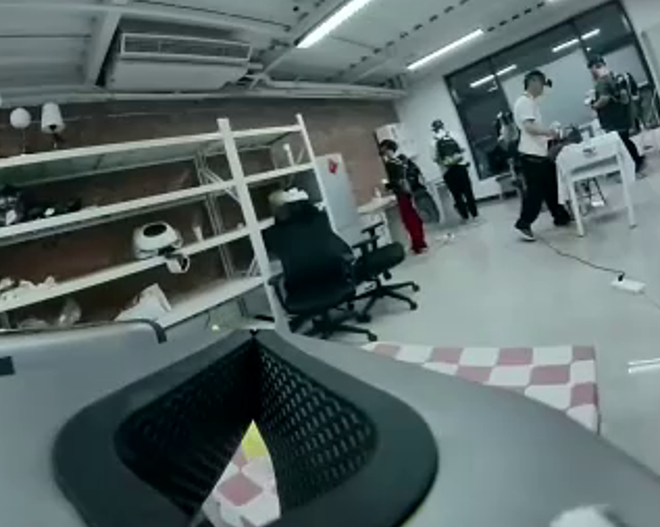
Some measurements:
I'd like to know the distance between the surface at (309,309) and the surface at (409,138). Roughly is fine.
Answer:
4.5 m.
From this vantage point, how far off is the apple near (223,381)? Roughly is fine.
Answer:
Not in frame.
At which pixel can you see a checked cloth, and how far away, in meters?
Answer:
(509,371), 0.7 m
